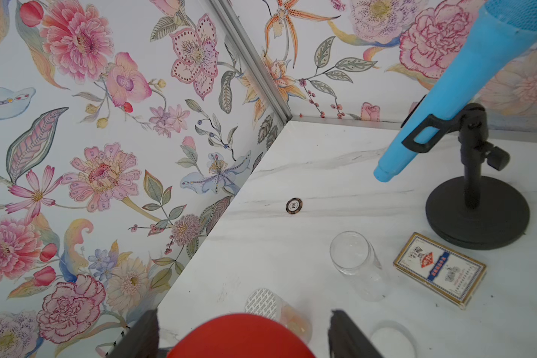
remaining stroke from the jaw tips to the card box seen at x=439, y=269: 0.203m.
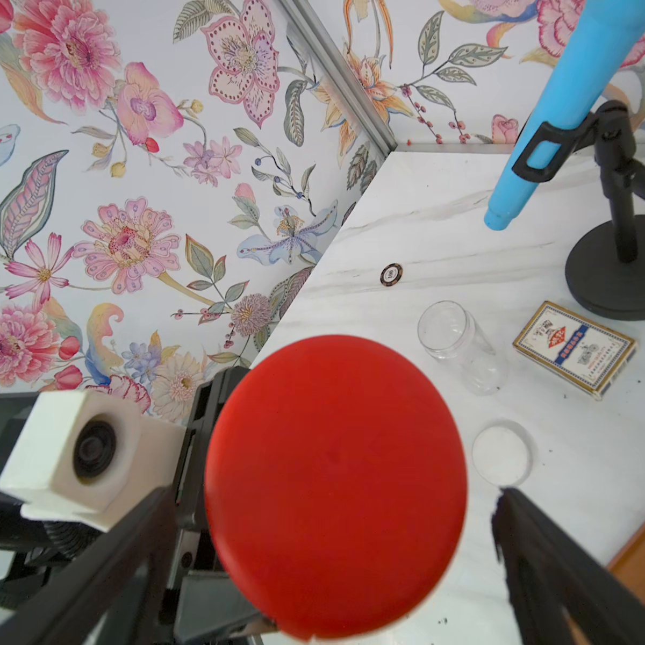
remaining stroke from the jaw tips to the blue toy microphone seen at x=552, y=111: 0.220m.
